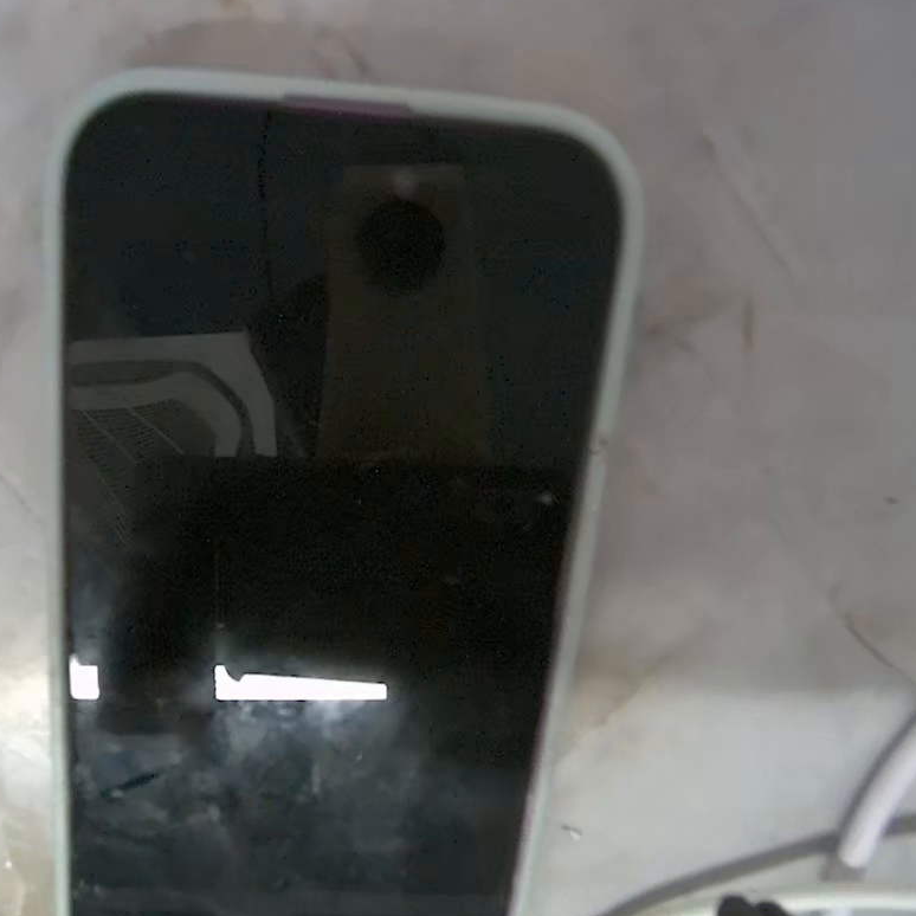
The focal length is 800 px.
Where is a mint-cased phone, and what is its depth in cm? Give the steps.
Pixel: (335, 586)
Opposite edges: (59, 616), (568, 668)
Size in pixels = sqrt((568 - 59)**2 + (668 - 616)**2) = 512 px
Real size ~ 7.2 cm
Depth = focal length * real size / size in pixels = 800 * 7.2 / 512 = 11.2 cm
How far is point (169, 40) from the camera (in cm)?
10.2
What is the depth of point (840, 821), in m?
0.129
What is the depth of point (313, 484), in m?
0.106
